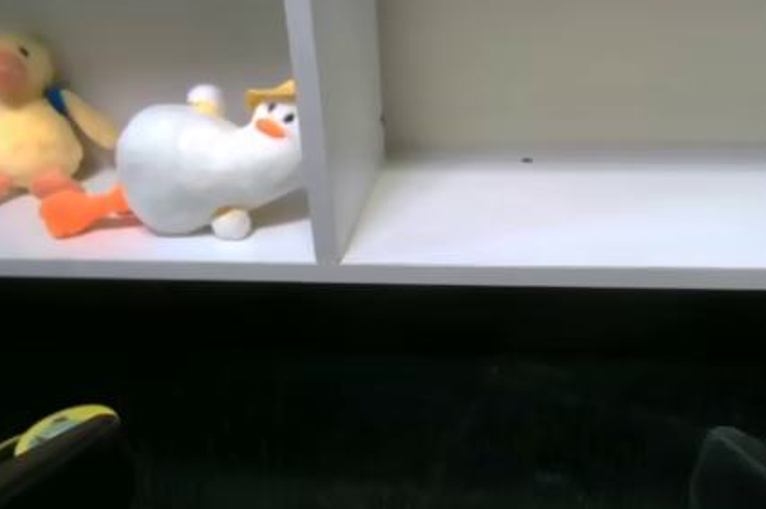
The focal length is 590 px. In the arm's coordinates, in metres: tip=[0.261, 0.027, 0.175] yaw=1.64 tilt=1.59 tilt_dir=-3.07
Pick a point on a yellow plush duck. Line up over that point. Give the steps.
Yellow plush duck: at (29, 145)
Spot straight below the gripper: below the picture
Offset right in the picture: about -0.268 m
Offset up in the picture: about 0.304 m
Picture right, in the arm's axes = (cos(yaw), sin(yaw)) = (cos(1.64), sin(1.64)) = (-0.069, 0.998)
Picture up, in the arm's axes = (-sin(yaw), cos(yaw)) = (-0.998, -0.069)
Move = offset right * picture right + offset up * picture up = -0.268 * (-0.069, 0.998) + 0.304 * (-0.998, -0.069) = (-0.285, -0.288) m
Goal = tip + move = (0.261, 0.027) + (-0.285, -0.288) = (-0.024, -0.261) m
Length of the move = sqrt((-0.285)^2 + (-0.288)^2) = 0.405 m
Lined up to begin with (within 0.02 m)? 0.405 >= 0.02, so no
